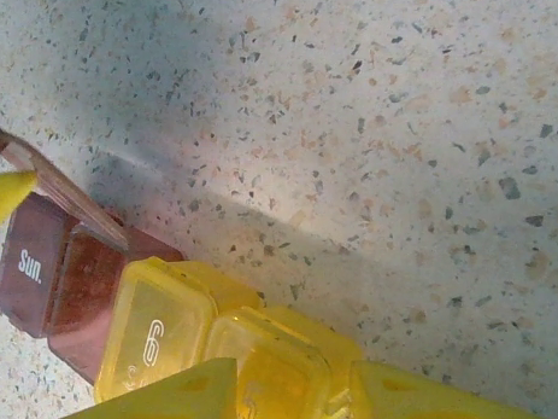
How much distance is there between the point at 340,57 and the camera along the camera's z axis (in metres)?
0.114

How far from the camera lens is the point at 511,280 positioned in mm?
91

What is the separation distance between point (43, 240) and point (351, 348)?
89 mm

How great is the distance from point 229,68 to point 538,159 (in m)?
0.084

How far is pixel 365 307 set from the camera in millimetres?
107

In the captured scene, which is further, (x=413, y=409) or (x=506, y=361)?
(x=506, y=361)

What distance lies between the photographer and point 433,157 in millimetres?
101

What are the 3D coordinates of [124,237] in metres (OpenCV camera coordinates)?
(-0.041, 0.007, 0.128)

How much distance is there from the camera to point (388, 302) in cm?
10.4

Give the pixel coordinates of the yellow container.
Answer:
[154,331]

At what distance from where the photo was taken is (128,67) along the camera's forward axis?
158 mm

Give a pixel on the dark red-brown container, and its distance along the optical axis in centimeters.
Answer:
(52,277), 13.0 centimeters

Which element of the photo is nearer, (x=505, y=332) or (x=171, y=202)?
(x=505, y=332)

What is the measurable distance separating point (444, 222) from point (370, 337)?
31mm

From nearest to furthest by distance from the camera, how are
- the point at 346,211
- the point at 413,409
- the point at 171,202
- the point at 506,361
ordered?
1. the point at 413,409
2. the point at 506,361
3. the point at 346,211
4. the point at 171,202

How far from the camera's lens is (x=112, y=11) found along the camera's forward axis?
16.4cm

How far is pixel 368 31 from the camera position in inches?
4.36

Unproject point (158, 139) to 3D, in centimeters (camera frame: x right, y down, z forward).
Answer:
(-3.8, -2.2, 14.8)

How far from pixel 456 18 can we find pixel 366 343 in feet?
0.242
